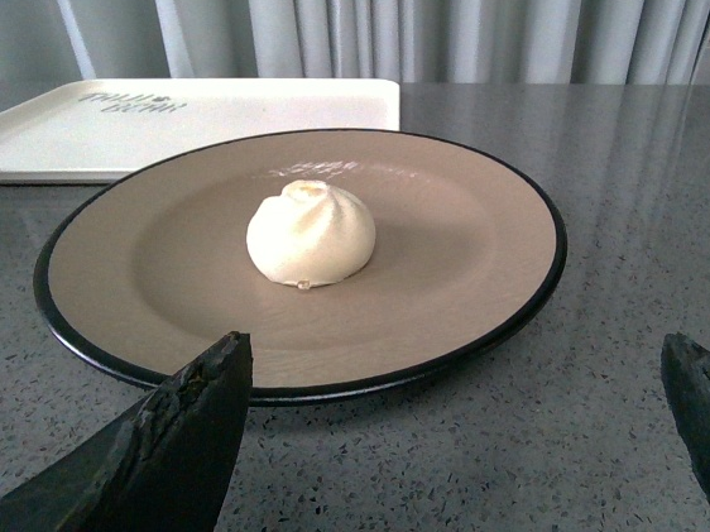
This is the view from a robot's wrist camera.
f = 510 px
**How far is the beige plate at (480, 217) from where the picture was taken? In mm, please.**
260 millimetres

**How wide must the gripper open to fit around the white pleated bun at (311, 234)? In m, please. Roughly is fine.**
0.06 metres

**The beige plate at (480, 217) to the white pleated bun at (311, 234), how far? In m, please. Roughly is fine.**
0.09 metres

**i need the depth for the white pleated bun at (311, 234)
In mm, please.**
218 millimetres

